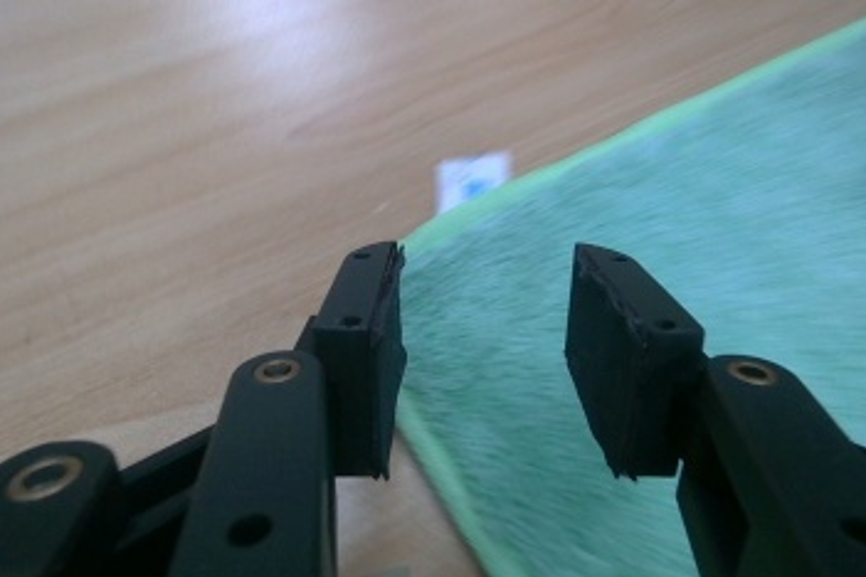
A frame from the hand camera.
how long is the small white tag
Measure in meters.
Approx. 0.021 meters.
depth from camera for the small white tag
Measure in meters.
Approx. 0.158 meters.
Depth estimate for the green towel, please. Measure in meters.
Approx. 0.163 meters.
